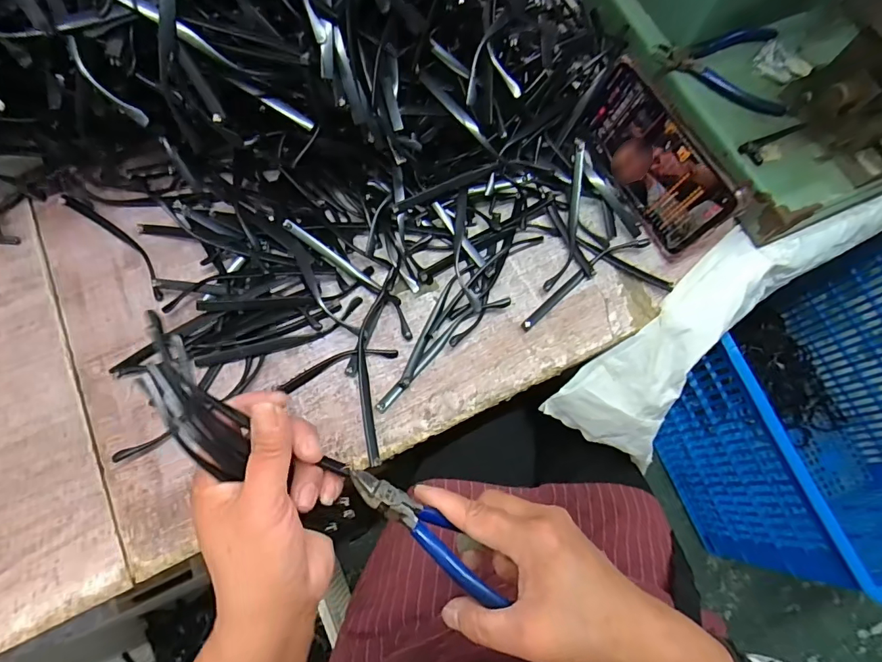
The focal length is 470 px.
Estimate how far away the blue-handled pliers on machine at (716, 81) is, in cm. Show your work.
Edge pixels: (659, 47), (786, 112)
Physical size ≈ 13.1 cm
Apparent size = √((786 − 659)² + (112 − 47)²) = 143 px
Depth = focal length × physical size ÷ apparent size = 470 × 13.1 ÷ 143 = 43.1 cm
